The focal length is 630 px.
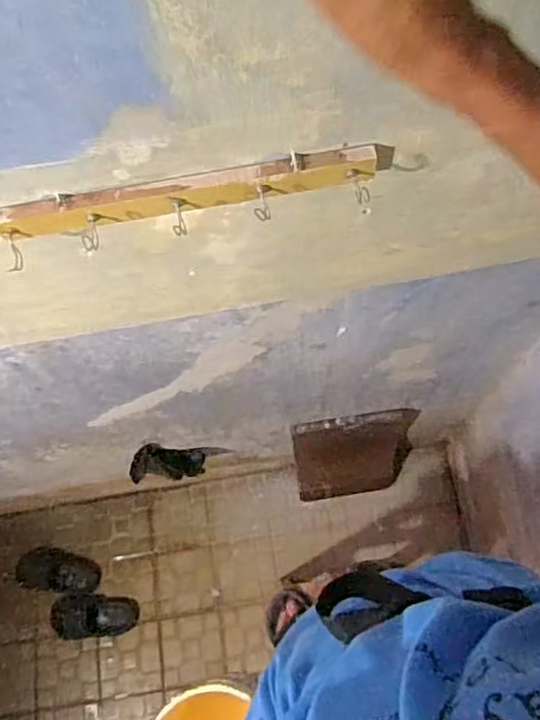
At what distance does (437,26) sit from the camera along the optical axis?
290mm

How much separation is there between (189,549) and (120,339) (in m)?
1.380

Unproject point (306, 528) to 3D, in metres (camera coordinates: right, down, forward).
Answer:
(0.126, 0.576, 2.210)

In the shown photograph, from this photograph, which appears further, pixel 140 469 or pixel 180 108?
pixel 140 469

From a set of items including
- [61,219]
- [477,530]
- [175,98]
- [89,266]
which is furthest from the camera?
[477,530]

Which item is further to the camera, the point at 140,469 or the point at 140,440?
the point at 140,469

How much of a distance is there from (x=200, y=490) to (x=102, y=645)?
0.580 meters

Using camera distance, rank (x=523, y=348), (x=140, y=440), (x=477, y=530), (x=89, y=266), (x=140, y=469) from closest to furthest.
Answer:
(x=89, y=266)
(x=523, y=348)
(x=140, y=440)
(x=140, y=469)
(x=477, y=530)

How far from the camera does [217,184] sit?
0.623 m

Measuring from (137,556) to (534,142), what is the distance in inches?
83.93

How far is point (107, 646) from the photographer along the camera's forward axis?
7.038 ft

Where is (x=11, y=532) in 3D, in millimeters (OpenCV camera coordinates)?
(-880, 586, 2198)

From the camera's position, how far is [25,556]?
7.209 ft

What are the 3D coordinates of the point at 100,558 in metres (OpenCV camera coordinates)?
(-0.578, 0.672, 2.199)

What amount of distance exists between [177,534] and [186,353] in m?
1.298

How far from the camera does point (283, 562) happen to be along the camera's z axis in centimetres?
217.4

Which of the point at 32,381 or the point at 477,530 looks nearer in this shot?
the point at 32,381

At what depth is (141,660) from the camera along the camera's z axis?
2131 millimetres

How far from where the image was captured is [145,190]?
0.622 m

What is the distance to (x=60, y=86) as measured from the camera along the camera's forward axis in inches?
19.40

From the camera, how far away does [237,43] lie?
47.5cm

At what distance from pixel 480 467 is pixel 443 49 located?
169.6 centimetres

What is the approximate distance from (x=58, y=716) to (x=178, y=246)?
76.99 inches
